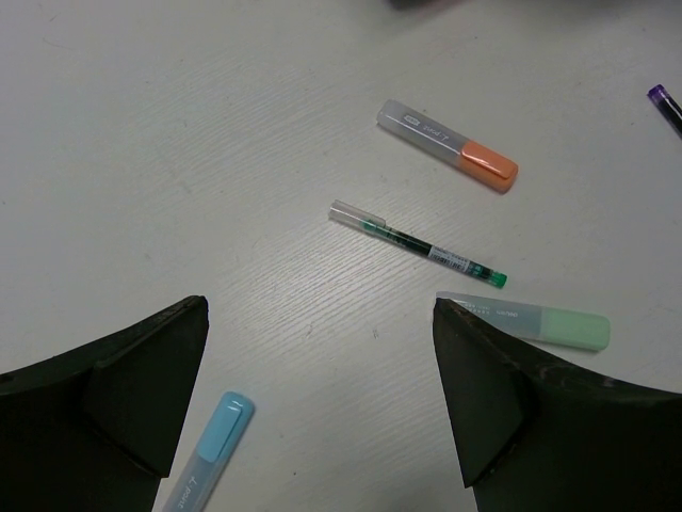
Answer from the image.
the blue pen at column 232, row 413 or the orange marker at column 484, row 164 closer to end-of-arm tool = the blue pen
the green pen at column 342, row 212 depth from viewpoint = 33.1 centimetres
the green pen at column 342, row 212 offset from gripper (L/R) = 1.2 centimetres to the right
